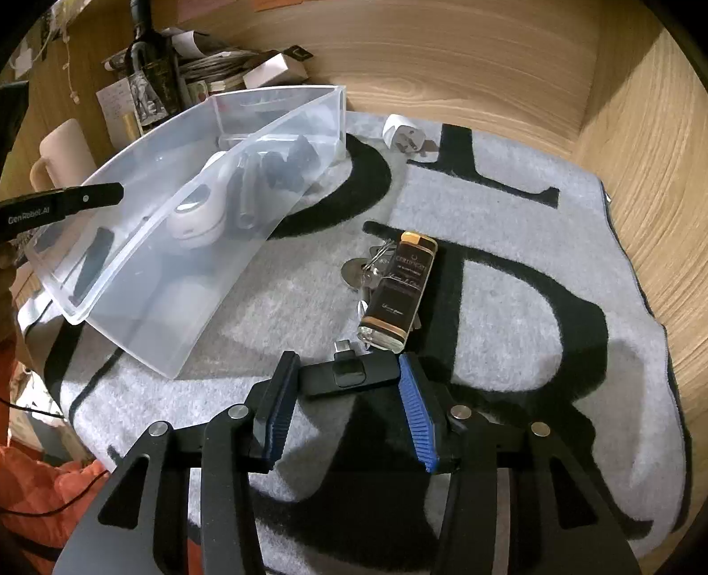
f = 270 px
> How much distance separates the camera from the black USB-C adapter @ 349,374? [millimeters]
116 millimeters
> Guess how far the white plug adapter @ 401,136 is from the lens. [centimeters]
25.1 centimeters
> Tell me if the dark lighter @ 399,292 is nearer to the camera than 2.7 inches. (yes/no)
no
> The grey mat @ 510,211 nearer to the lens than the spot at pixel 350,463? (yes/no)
no
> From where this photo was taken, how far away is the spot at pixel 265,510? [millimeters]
81 millimeters
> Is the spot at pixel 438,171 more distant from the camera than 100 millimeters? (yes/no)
yes
